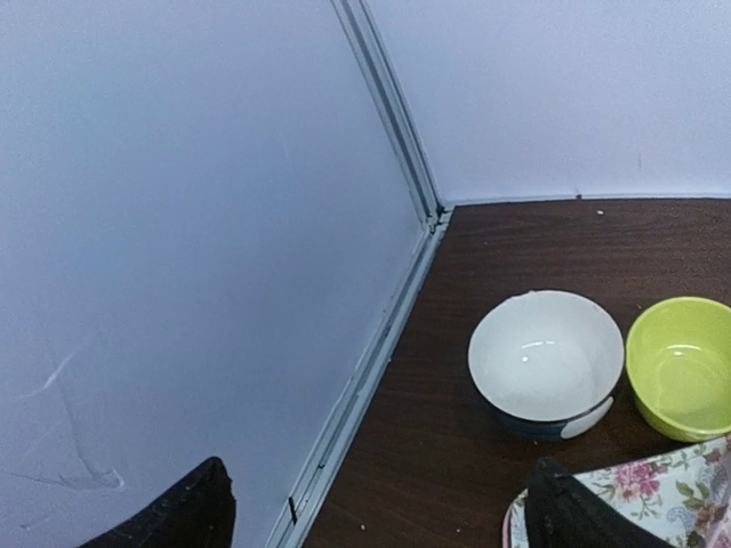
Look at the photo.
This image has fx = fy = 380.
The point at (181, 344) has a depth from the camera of 0.250m.
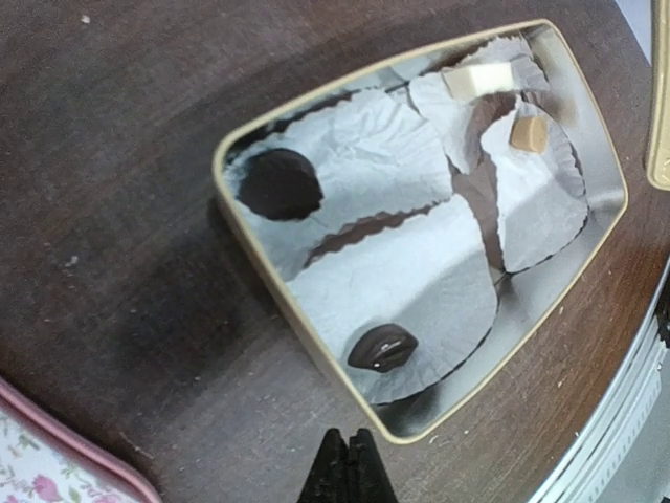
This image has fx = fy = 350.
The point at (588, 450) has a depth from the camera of 0.233m.
